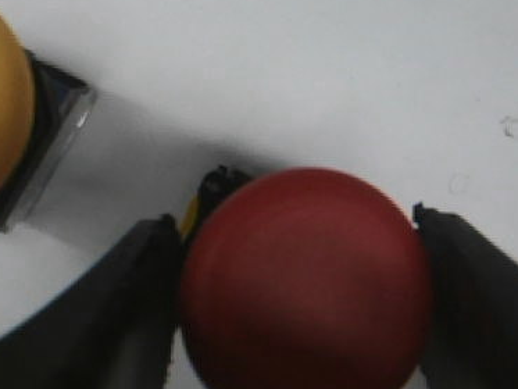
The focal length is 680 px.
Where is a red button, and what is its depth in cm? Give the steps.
Position in the image: (306, 284)
Opposite edges: (181, 301), (429, 301)
Size in the image = 429 − 181 = 248 px
Real size ≈ 3.8 cm
Depth = focal length × real size ÷ size in the image = 680 × 3.8 ÷ 248 = 10.4 cm
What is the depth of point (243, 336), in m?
0.098
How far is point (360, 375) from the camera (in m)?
0.100
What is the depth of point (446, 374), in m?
0.103
